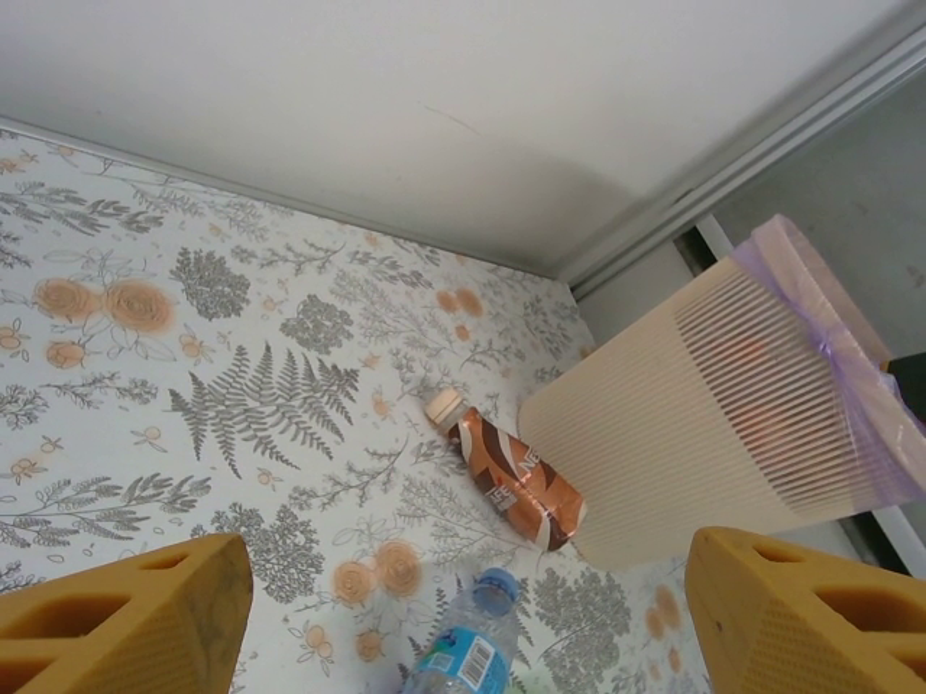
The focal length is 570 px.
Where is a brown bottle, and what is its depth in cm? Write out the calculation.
Position in the image: (541, 505)
Edges: (434, 398), (572, 536)
Span in the image = √((572 − 434)² + (536 − 398)²) = 195 px
Real span ≈ 16.4 cm
Distance from the camera = focal length × real span / span in the image = 570 × 16.4 / 195 = 47.9 cm
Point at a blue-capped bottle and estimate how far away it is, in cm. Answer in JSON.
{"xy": [468, 661], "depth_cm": 32.2}
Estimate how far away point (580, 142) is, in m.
0.682
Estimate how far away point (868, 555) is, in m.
0.706
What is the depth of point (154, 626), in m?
0.067
